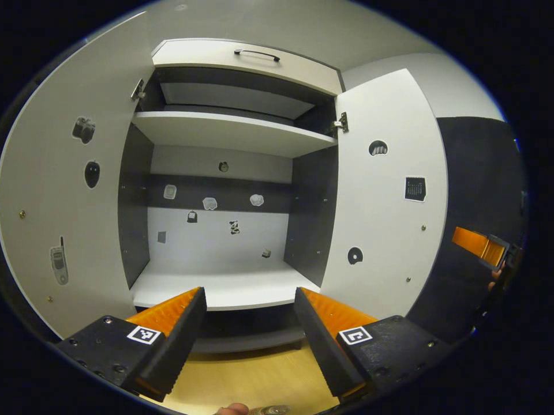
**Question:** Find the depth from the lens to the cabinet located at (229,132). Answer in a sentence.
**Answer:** The range from the camera to the cabinet located at (229,132) is 40 cm.

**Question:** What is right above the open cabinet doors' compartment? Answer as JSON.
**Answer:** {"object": "drawer with a handle", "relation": "above", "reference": "open cabinet compartment"}

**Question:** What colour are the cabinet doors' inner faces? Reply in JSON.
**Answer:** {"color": "white"}

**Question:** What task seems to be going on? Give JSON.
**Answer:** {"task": "using a gripper at an open cabinet, perhaps to open or close it or reach inside"}

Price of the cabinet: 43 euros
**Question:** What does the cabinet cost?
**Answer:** The cabinet costs 43 euros.

